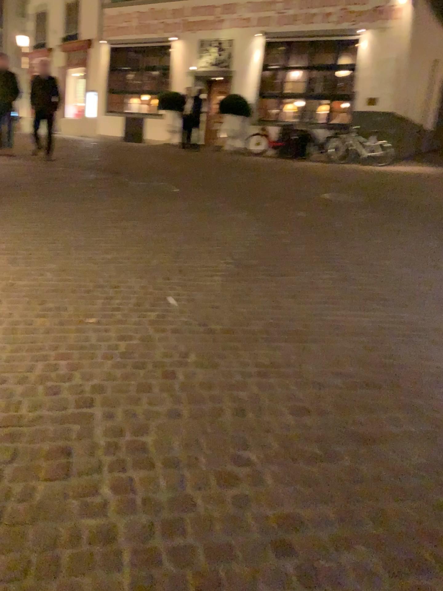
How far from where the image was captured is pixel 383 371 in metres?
2.81

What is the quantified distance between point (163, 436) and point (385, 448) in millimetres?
965

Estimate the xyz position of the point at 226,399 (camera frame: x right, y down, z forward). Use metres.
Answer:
(0.03, 0.54, 2.39)

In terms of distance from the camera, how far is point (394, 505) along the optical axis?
5.95 ft

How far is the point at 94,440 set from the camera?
6.59 ft

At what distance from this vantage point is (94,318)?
3117 millimetres

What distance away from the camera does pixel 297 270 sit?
14.5 feet

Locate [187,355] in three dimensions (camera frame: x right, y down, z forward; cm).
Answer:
(-19, 38, 278)

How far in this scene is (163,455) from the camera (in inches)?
77.4

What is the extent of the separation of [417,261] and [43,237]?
3693mm

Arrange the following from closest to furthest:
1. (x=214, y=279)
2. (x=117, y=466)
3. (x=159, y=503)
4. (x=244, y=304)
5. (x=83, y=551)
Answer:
1. (x=83, y=551)
2. (x=159, y=503)
3. (x=117, y=466)
4. (x=244, y=304)
5. (x=214, y=279)

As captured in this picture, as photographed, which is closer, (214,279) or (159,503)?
(159,503)

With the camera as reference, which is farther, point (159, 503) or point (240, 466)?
point (240, 466)

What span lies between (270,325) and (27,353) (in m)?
1.50

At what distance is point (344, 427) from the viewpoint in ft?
7.41

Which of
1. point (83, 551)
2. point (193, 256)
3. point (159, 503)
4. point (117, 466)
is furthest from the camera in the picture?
point (193, 256)

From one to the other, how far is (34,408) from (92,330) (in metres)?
0.83

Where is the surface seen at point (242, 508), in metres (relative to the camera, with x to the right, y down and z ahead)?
(0.08, 0.77, 1.74)

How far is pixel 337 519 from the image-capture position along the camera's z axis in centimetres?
173

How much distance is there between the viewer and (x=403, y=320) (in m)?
3.54

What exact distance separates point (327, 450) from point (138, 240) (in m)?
3.18

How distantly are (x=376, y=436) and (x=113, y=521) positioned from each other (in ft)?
3.99

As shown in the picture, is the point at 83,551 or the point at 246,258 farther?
the point at 246,258
